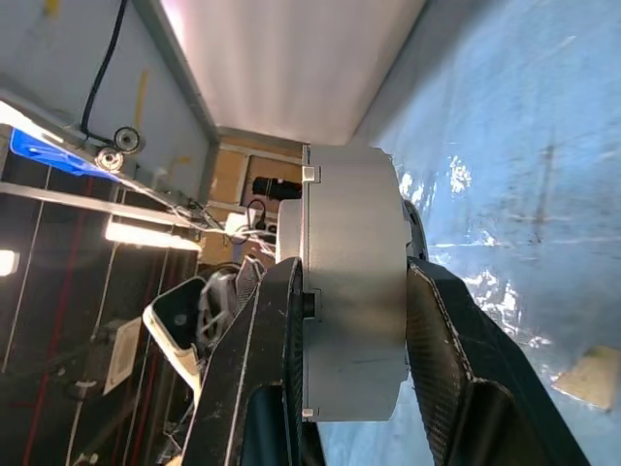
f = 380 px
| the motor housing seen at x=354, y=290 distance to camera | 9.1 cm |
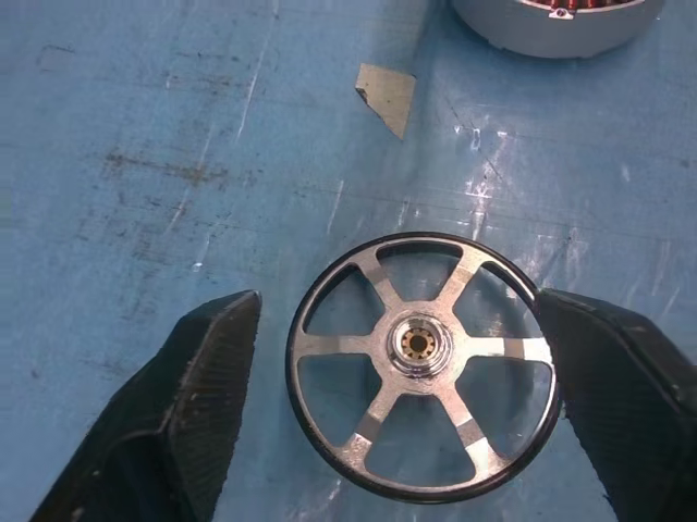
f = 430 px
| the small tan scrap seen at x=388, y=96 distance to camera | 18.2 cm |
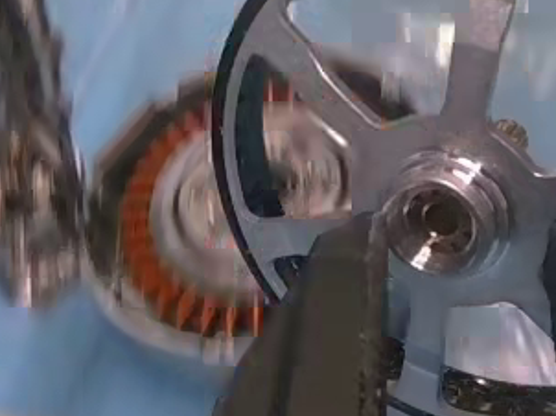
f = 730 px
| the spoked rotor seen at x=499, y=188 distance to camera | 9.8 cm |
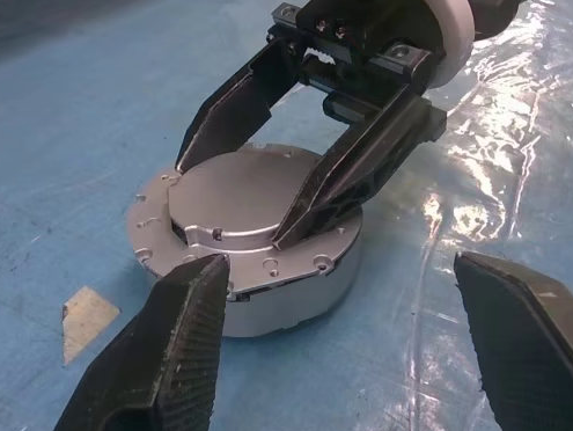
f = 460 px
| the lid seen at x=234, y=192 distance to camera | 17.4 cm |
